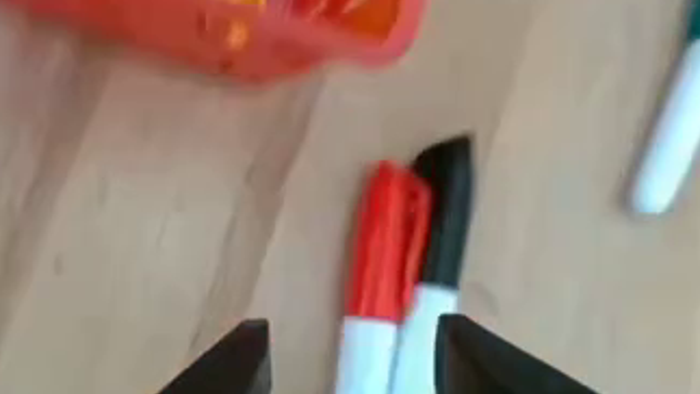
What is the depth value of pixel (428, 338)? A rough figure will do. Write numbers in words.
One hundred sixty-three millimetres.
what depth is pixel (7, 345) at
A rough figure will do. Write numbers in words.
One hundred forty-two millimetres.
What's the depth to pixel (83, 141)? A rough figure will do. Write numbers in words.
One hundred fifty-four millimetres.
